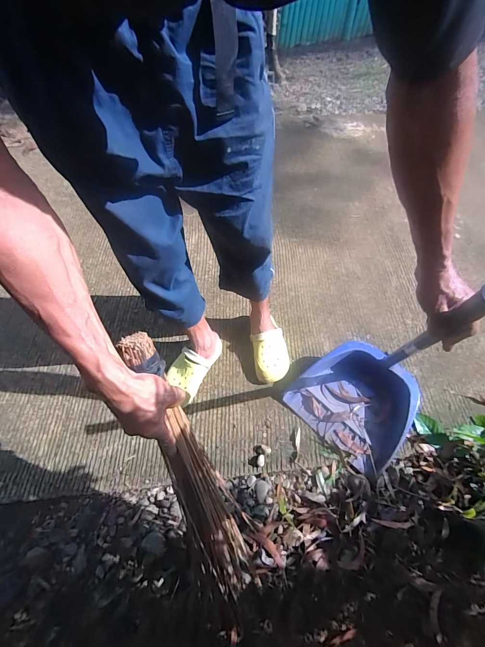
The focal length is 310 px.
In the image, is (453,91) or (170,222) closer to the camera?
(453,91)

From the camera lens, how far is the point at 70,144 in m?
0.417

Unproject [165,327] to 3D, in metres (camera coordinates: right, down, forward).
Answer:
(-0.259, 0.014, 1.035)

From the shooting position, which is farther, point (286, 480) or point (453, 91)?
point (286, 480)

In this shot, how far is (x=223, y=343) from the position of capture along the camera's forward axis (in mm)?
995

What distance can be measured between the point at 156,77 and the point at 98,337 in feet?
1.107

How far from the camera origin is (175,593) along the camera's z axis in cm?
65.8

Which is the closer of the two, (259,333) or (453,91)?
(453,91)

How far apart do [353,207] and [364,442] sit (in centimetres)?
109.9

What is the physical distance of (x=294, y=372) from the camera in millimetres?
919

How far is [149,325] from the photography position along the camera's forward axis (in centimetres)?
104.4

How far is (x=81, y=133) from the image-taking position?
0.413m

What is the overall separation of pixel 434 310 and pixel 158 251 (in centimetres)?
46.9

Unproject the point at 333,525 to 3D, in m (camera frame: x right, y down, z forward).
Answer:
(0.215, 0.478, 0.731)

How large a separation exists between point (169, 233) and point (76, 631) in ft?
2.803

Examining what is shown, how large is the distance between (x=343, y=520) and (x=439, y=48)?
0.844 m

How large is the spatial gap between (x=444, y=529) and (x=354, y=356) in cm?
46.4

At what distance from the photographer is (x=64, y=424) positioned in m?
0.856

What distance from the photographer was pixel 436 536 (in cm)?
72.3

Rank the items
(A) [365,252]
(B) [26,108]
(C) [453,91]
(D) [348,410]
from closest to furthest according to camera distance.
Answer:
(C) [453,91]
(B) [26,108]
(D) [348,410]
(A) [365,252]

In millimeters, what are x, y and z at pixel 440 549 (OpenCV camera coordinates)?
(456, 520, 711)

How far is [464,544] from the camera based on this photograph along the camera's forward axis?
69.4 cm

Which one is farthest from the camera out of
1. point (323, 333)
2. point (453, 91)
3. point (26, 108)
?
point (323, 333)
